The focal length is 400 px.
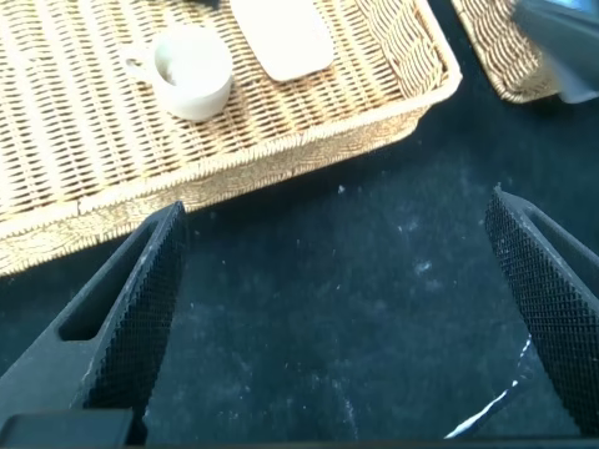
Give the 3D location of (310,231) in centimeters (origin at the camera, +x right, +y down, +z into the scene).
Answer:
(0.8, 0.5, 30.5)

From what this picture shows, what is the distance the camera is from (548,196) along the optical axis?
0.361 m

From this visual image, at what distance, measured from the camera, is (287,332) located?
28.1 cm

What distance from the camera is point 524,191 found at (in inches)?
14.03

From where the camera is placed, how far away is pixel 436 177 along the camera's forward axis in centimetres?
34.2

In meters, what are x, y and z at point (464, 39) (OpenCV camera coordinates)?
(0.163, -0.182, 0.391)

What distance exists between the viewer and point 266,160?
0.844 ft

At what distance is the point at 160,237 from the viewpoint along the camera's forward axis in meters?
0.102

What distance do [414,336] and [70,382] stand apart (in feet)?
0.887

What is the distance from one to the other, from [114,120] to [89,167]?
0.040 meters

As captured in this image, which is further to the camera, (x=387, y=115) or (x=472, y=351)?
(x=472, y=351)

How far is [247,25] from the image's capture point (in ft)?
1.004

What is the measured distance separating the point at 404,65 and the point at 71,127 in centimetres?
25.9

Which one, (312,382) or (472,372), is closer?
(312,382)

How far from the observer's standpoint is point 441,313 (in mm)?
309

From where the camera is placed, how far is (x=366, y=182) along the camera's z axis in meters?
0.327

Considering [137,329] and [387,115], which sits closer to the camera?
[137,329]

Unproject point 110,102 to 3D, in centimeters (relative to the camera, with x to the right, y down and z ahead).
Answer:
(-13.5, -8.7, 28.9)

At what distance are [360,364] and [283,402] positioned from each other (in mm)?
59

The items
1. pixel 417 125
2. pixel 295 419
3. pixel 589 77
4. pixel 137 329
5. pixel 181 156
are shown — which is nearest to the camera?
pixel 137 329

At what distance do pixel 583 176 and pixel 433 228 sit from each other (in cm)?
17.4

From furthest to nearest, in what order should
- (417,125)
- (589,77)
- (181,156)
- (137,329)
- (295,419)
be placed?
(417,125)
(181,156)
(295,419)
(589,77)
(137,329)
